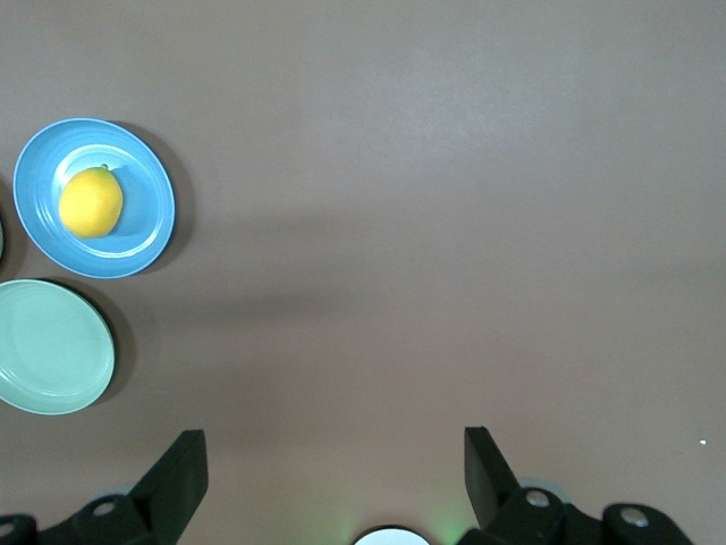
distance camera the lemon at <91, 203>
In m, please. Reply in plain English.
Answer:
Measured from the camera, the lemon at <91, 203> is 0.498 metres away.
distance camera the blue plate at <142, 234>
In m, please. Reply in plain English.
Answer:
Measured from the camera, the blue plate at <142, 234> is 0.564 metres away.
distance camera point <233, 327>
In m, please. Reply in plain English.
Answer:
Measured from the camera, point <233, 327> is 0.604 metres away.
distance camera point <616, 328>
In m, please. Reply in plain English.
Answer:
Measured from the camera, point <616, 328> is 0.596 metres away.
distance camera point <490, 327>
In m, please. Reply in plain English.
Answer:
Measured from the camera, point <490, 327> is 0.598 metres away.
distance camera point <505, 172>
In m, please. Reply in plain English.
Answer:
Measured from the camera, point <505, 172> is 0.552 metres away.
